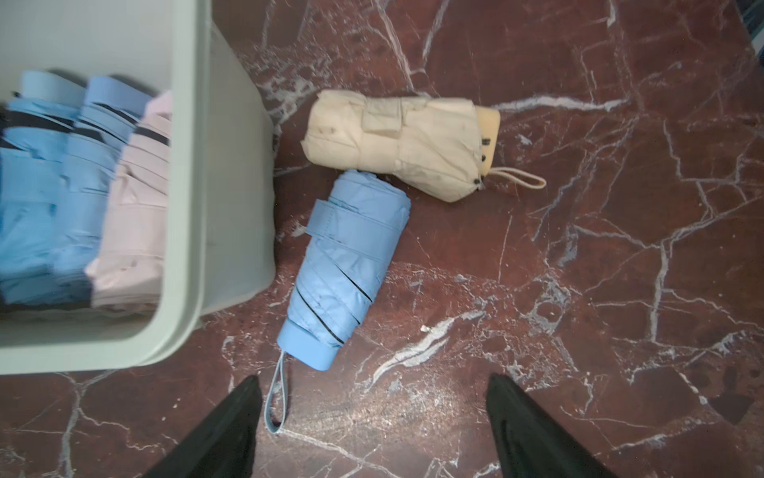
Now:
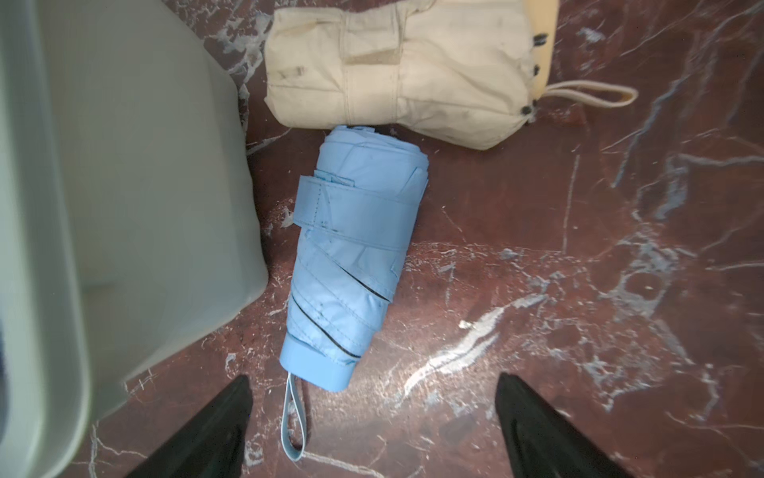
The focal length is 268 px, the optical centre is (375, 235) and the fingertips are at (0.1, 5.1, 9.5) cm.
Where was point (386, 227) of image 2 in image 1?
[377, 244]
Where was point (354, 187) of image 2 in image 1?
[358, 213]
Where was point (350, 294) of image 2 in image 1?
[344, 291]
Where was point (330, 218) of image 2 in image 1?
[337, 232]
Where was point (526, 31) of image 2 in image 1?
[478, 135]
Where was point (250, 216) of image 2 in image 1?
[269, 223]
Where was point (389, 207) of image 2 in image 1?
[381, 230]
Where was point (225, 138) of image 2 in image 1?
[264, 163]
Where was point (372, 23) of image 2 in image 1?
[385, 110]
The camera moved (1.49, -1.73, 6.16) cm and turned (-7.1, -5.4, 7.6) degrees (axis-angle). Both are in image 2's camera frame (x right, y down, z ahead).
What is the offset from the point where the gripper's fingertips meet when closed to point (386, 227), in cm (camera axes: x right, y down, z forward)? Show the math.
Match in image 1: (377, 244)
Lens distortion: small
Corrected for the turn = (377, 244) rotated by (7.1, 5.4, -7.6) degrees = (401, 209)
Disparity in y = 209 - 227 = -18 px
Pixels from centre = 209 - 235 = -26 px
Depth = (focal length * move down - pixels from centre * move ahead) / disparity = (268 * (-1.73) - (-26) * 6.16) / (-18) = (-463.64 - (-160.16)) / (-18) = -303.48 / (-18) = 16.9 cm
Right of the camera = (x - centre x) * depth / focal length = (386 - 375) * 16.9 / 268 = 0.7 cm
Down from the camera = (y - centre y) * depth / focal length = (227 - 235) * 16.9 / 268 = -0.5 cm
Offset = (right, down, depth) - fingertips = (0.7, -0.5, 16.9) - (0.1, 5.1, 9.5) = (0.6, -5.6, 7.4) cm
Would the fingertips close on that exact spot? no
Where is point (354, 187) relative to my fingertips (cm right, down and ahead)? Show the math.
Match in image 1: (358, 213)
Lens distortion: small
Corrected for the turn = (358, 213) rotated by (7.1, 5.4, -7.6) degrees = (378, 180)
Disparity in x = 378 - 354 = 24 px
Pixels from centre = 378 - 375 = 3 px
Depth = (focal length * move right - pixels from centre * move ahead) / disparity = (268 * 1.49 - 3 * 6.16) / 24 = (399.32 - 18.48) / 24 = 380.84 / 24 = 15.9 cm
Right of the camera = (x - centre x) * depth / focal length = (354 - 375) * 15.9 / 268 = -1.2 cm
Down from the camera = (y - centre y) * depth / focal length = (187 - 235) * 15.9 / 268 = -2.8 cm
Offset = (right, down, depth) - fingertips = (-1.2, -2.8, 15.9) - (0.1, 5.1, 9.5) = (-1.3, -7.9, 6.4) cm
Would the fingertips close on that exact spot? no
